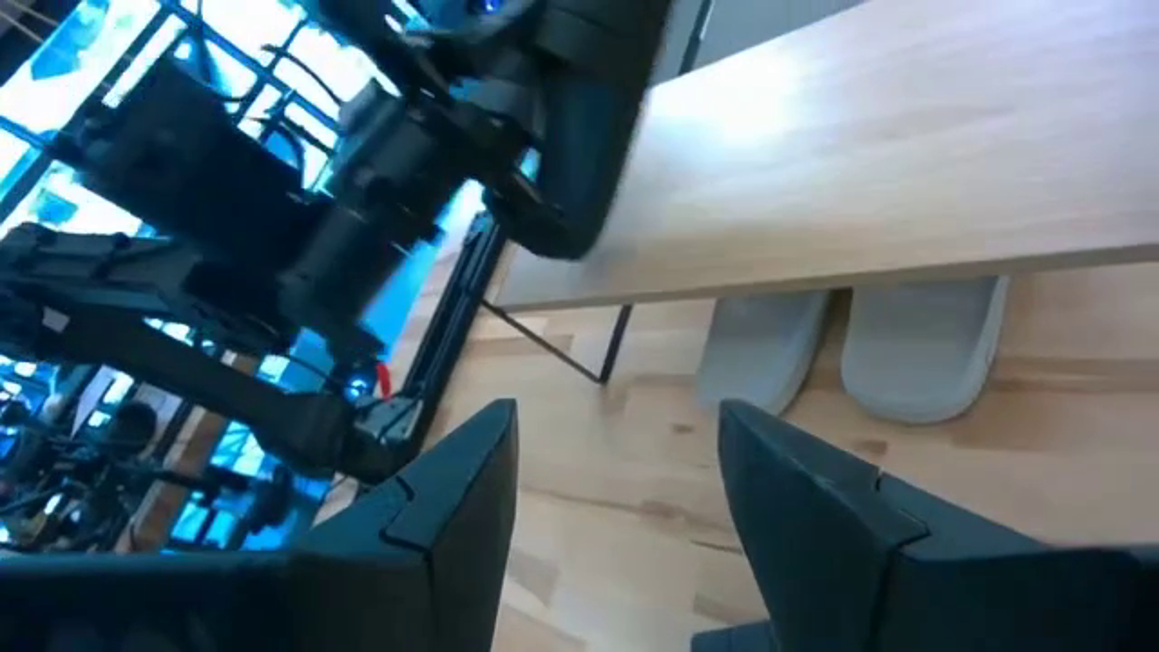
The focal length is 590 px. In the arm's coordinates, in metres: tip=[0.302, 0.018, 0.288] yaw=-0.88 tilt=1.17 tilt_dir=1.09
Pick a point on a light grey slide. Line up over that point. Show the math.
Light grey slide: pixel (924, 325)
Going straight down, the gripper lands at: (913, 580)
Offset right in the picture ≈ 0.023 m
Offset up in the picture ≈ 0.166 m
Picture right, in the arm's axes = (cos(yaw), sin(yaw)) = (cos(-0.88), sin(-0.88)) = (0.637, -0.771)
Picture up, in the arm's axes = (-sin(yaw), cos(yaw)) = (0.771, 0.637)
Move = offset right * picture right + offset up * picture up = 0.023 * (0.637, -0.771) + 0.166 * (0.771, 0.637) = (0.143, 0.088) m
Goal = tip + move = (0.302, 0.018) + (0.143, 0.088) = (0.445, 0.106) m
Distance to move = sqrt(0.143^2 + 0.088^2) = 0.168 m
Lined up to begin with (within 0.02 m)? 0.168 >= 0.02, so no
